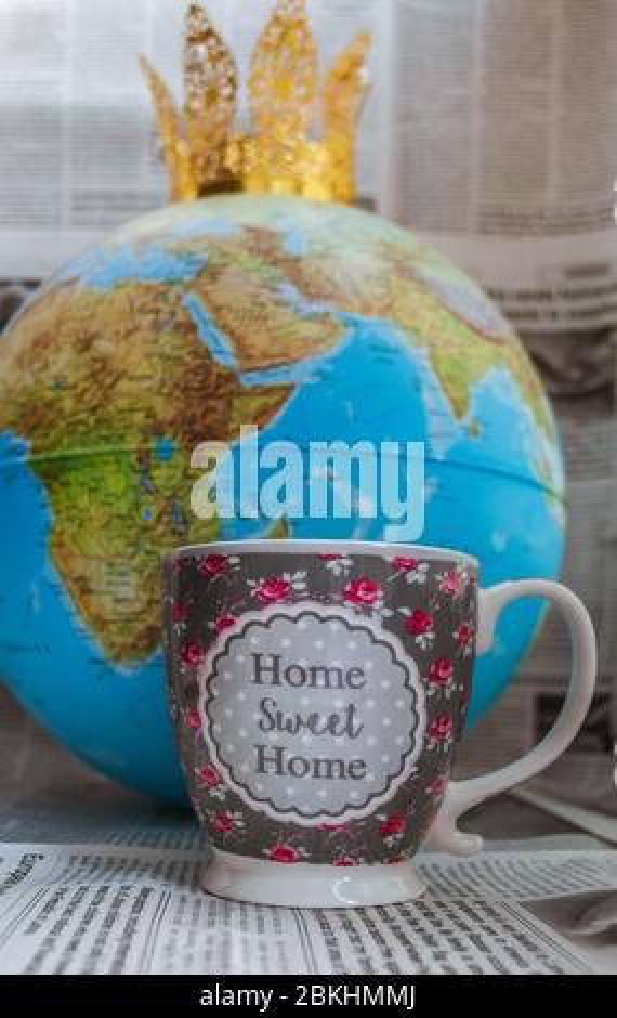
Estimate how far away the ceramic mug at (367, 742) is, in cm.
42.5
